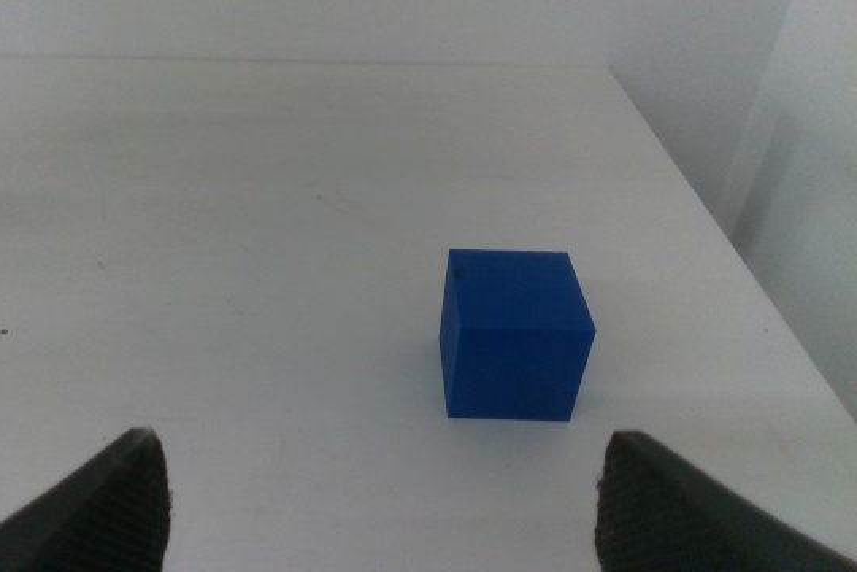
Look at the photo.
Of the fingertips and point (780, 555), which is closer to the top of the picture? the fingertips
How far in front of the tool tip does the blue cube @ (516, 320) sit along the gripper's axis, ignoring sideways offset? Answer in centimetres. roughly 15.2 centimetres
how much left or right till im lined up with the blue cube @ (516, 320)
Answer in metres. right: 0.056 metres
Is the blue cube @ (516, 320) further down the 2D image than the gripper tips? no
